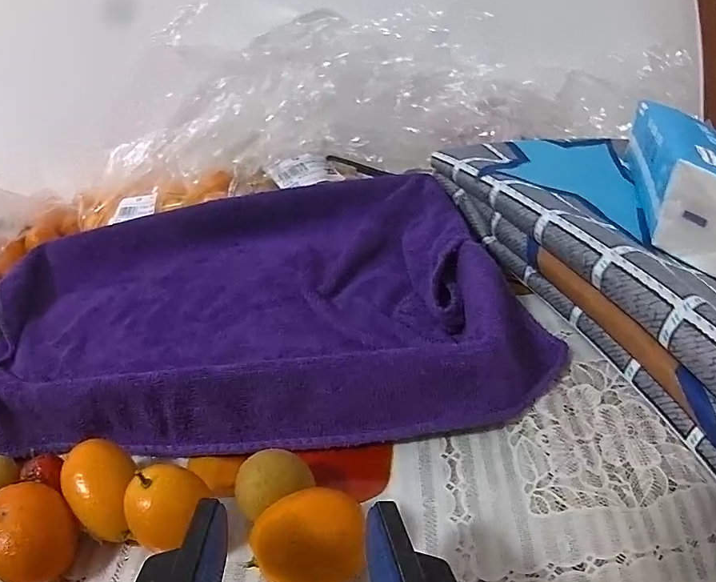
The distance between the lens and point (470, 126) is 42.1 centimetres.
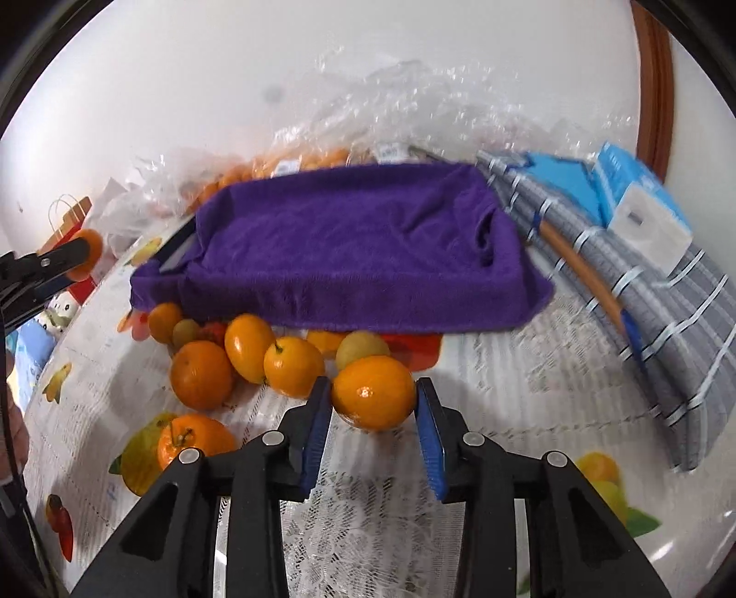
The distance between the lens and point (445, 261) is 19.8 centimetres.
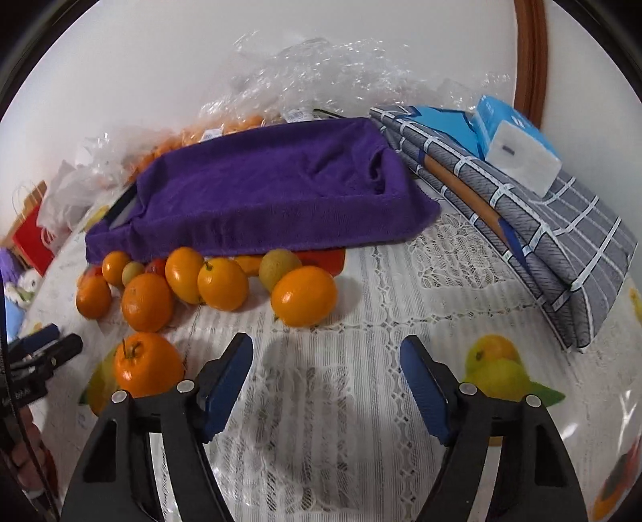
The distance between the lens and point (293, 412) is 10.6 centimetres.
